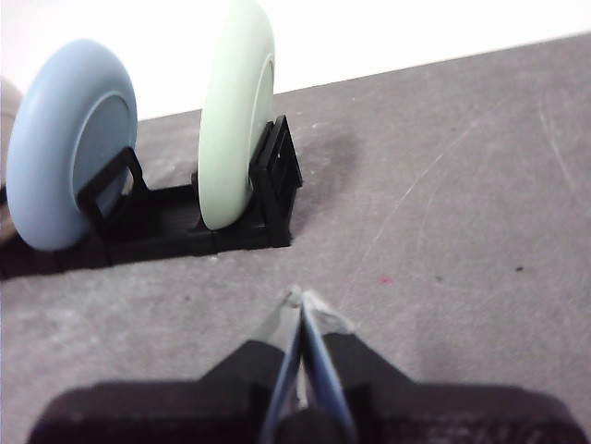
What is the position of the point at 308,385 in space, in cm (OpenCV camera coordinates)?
(0.2, 4.8, 12.2)

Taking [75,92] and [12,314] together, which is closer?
[75,92]

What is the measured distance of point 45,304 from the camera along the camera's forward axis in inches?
14.72

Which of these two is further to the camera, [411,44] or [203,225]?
[411,44]

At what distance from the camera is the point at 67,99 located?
322 millimetres

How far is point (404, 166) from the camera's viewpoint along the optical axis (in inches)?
17.08

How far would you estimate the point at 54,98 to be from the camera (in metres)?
0.31

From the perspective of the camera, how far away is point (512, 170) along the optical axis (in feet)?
1.26

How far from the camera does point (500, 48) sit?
26.95 inches

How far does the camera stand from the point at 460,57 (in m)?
0.69

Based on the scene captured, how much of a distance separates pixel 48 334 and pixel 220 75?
0.820ft

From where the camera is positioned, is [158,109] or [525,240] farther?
[158,109]

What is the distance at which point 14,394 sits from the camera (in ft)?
0.96

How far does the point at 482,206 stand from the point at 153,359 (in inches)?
11.14

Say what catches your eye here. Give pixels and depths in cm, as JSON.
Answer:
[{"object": "light blue plate", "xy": [69, 140], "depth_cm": 33.0}]

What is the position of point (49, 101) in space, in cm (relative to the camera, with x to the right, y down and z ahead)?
(-18.7, -8.8, 30.9)

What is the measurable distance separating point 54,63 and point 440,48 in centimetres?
58.9

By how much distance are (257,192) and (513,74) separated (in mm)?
440
